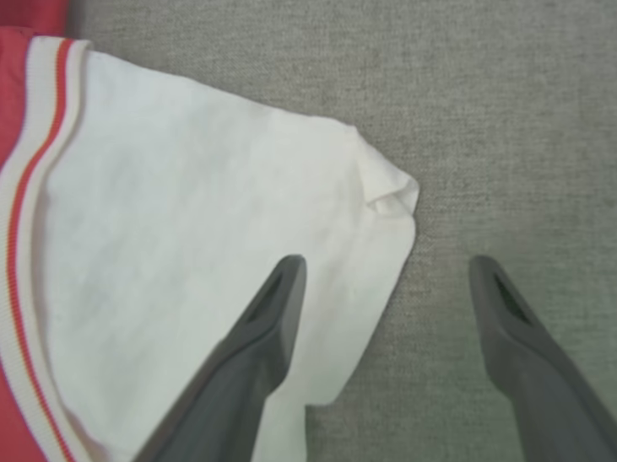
How far does the camera sit from the spot at (311, 317), in inches? 5.0 inches.
Find which of the spot at (116, 209) and the spot at (505, 351) lies farther from the camera. The spot at (116, 209).
If I'm looking through this camera, how far away is the spot at (537, 13), in inches? 5.0 inches.
